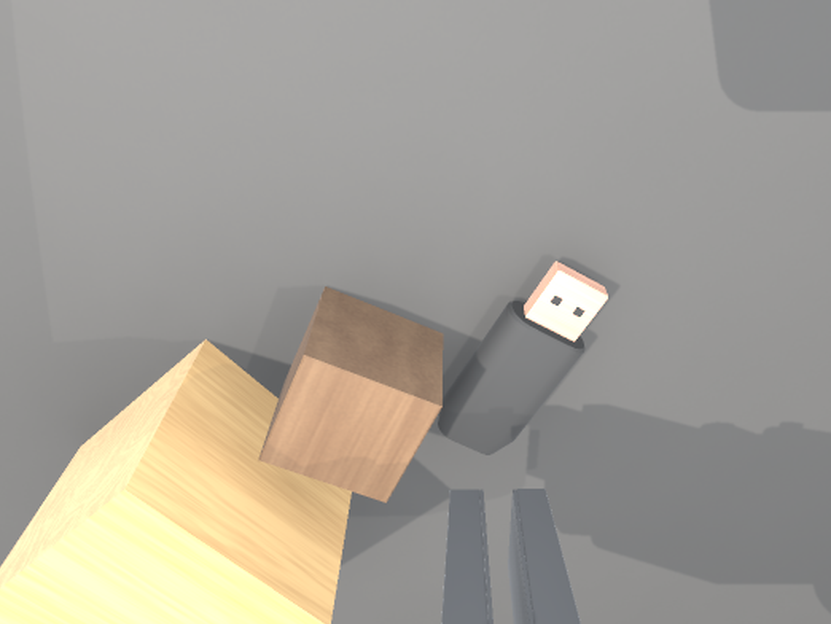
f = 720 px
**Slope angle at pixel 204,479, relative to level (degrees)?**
90

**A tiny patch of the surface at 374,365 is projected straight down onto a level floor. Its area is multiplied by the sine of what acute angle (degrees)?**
0

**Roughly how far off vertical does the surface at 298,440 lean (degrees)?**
90

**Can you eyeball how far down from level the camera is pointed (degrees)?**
60

